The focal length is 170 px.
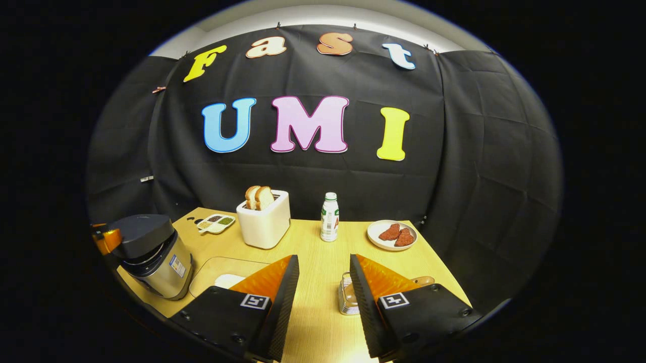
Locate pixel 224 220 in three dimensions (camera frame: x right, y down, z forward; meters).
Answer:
(-0.455, 0.183, 0.625)

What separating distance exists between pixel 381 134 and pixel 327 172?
35.5cm

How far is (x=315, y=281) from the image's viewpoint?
38.3 centimetres

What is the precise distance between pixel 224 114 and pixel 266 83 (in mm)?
275

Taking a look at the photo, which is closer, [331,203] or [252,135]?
[331,203]

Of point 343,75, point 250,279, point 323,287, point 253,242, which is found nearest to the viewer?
point 250,279

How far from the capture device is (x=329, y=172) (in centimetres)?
78.5

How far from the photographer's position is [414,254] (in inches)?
18.41

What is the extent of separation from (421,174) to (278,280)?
96.3cm

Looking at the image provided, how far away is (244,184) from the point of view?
0.76 m

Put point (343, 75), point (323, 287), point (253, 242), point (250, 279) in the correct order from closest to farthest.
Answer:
point (250, 279) < point (323, 287) < point (253, 242) < point (343, 75)

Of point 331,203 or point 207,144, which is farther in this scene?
point 207,144

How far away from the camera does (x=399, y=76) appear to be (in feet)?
2.16

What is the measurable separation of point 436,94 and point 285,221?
4.045 ft

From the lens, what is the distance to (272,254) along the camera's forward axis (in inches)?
19.32

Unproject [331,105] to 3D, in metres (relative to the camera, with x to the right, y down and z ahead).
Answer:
(0.041, -0.439, 0.693)

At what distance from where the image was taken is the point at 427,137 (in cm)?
76.6

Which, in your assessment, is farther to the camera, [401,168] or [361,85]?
[401,168]

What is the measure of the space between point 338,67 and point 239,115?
590mm

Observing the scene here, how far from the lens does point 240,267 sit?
349 mm

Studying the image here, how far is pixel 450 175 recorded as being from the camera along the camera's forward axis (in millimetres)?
758

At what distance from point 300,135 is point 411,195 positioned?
0.72 metres

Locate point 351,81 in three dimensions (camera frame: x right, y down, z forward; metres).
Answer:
(0.145, -0.610, 0.660)
